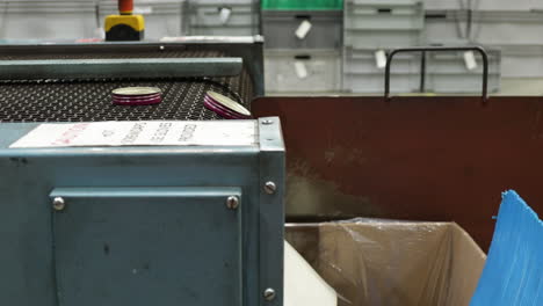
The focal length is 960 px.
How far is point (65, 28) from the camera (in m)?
4.832
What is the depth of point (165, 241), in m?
1.908
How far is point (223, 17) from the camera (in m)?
4.799
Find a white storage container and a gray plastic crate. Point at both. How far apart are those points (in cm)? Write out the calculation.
White storage container: pixel (294, 21), depth: about 480.6 cm
Gray plastic crate: pixel (375, 75), depth: about 484.8 cm
Offset in the image plane: about 49.3 cm
Depth offset = 484.8 - 480.6 = 4.2 cm
Total distance = sqrt(offset in the image plane^2 + depth offset^2) = sqrt(49.3^2 + 4.2^2) = 49.5 cm
